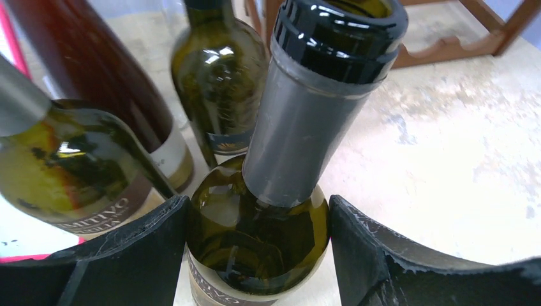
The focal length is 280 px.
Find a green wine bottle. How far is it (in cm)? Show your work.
Pixel: (83, 181)
Edge pixels: (38, 219), (96, 110)
Apparent span = sqrt((96 - 38)^2 + (219 - 110)^2) = 123 px
Real span ≈ 6.8 cm
Depth = focal length * real span / apparent span = 280 * 6.8 / 123 = 15.5 cm
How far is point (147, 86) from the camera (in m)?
0.23
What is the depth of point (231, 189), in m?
0.12
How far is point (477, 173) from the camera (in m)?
0.37
